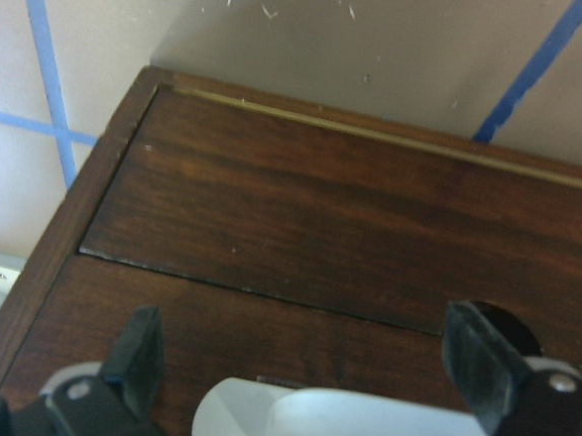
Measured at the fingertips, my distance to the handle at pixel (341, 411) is 4.6 cm.
